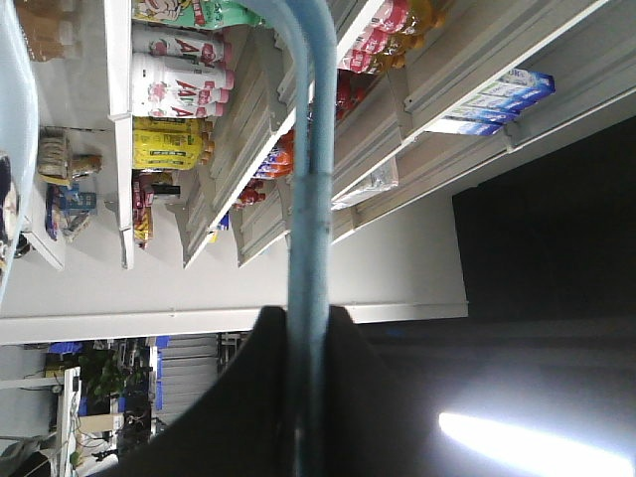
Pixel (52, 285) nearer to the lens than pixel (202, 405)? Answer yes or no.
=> no
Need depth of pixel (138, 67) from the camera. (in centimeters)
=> ~92.7 centimeters
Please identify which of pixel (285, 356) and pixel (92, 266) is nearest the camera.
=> pixel (285, 356)
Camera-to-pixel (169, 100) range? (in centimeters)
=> ~103.9 centimeters
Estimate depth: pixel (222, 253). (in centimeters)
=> ~279.0 centimeters
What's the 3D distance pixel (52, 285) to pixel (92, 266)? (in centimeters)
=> ~20.4 centimeters
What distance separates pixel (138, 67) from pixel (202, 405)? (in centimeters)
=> ~95.5 centimeters
